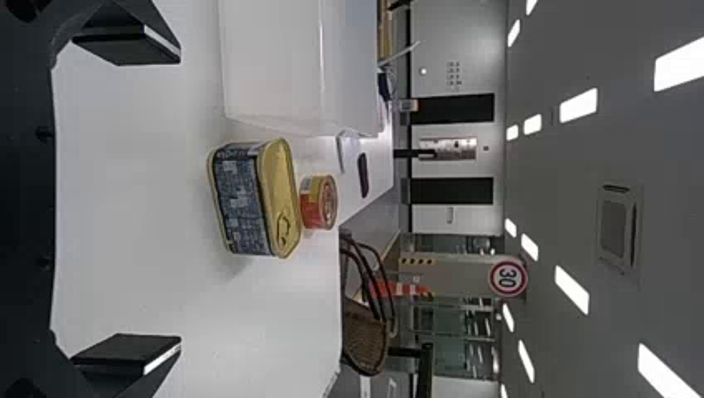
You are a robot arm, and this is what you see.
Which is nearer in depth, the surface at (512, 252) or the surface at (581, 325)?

surface at (581, 325)

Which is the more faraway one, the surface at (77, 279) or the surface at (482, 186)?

surface at (482, 186)

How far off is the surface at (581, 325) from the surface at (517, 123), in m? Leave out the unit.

5.73

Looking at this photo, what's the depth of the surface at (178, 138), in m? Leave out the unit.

0.32

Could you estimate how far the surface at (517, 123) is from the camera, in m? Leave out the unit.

9.02

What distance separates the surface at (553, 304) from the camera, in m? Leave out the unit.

5.79

